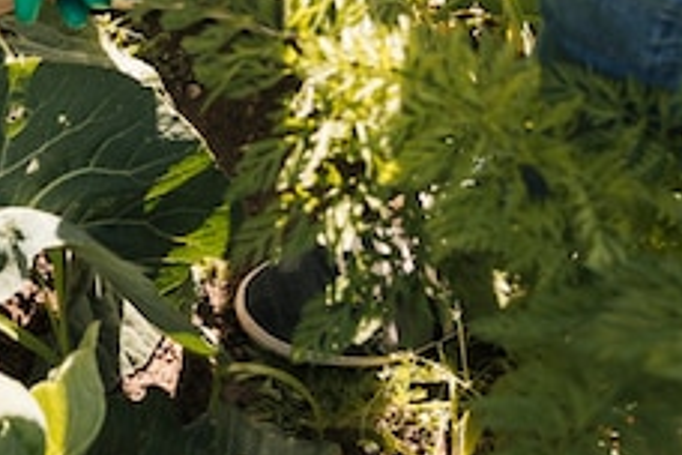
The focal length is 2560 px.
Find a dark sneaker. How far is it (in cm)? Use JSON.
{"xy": [288, 309], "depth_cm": 212.6}
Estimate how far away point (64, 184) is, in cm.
199.4
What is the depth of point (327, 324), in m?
1.82
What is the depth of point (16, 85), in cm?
199.4
